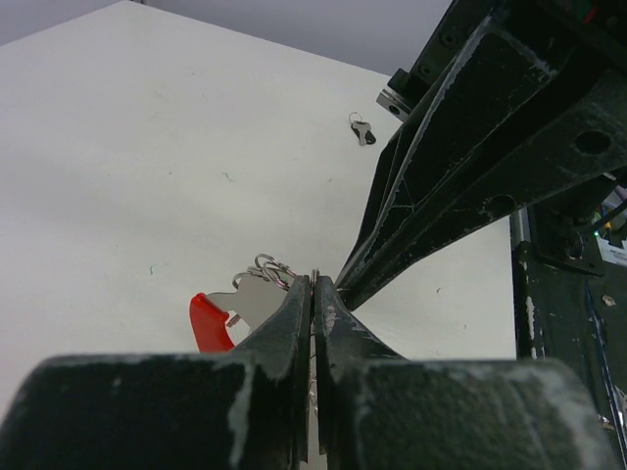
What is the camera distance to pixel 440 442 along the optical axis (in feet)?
0.096

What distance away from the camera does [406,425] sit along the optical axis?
0.098ft

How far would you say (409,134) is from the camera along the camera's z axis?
0.509ft

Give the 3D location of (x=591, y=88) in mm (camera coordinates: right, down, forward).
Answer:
(64, -34, 89)

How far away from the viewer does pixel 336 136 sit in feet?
1.614

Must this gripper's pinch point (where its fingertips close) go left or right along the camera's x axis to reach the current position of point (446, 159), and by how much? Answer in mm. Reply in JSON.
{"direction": "right", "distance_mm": 42}

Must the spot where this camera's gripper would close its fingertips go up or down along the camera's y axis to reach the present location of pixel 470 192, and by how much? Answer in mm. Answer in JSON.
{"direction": "up", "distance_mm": 33}

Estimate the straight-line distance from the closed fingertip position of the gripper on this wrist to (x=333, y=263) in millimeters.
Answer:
200

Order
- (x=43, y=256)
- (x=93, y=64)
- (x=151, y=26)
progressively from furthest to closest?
(x=151, y=26) > (x=93, y=64) > (x=43, y=256)

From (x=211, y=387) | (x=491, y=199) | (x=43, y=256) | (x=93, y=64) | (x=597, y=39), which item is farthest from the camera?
(x=93, y=64)

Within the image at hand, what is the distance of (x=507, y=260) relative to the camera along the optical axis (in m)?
0.388

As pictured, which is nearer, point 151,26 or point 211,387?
point 211,387

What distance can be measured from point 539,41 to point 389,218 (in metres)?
0.069

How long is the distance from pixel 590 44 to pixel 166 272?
30.4 centimetres

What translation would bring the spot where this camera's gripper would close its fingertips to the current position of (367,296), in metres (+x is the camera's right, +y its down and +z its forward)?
(0.022, 0.006, 0.007)

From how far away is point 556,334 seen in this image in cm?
33.1

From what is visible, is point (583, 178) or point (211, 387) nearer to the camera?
point (211, 387)

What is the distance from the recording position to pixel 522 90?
9.4 cm

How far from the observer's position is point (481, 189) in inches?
4.70

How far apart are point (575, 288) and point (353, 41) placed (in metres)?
0.542

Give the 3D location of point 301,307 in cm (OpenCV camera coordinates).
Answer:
(-0.5, 2.1, 10.7)

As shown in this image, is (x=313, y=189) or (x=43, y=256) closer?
(x=43, y=256)

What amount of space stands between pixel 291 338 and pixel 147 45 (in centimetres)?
64.4

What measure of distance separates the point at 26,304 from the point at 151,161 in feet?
0.606

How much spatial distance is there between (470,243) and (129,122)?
1.336 feet

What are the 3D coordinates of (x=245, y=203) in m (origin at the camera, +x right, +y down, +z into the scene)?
(-0.074, -0.031, 0.383)

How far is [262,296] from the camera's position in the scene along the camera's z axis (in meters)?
0.163
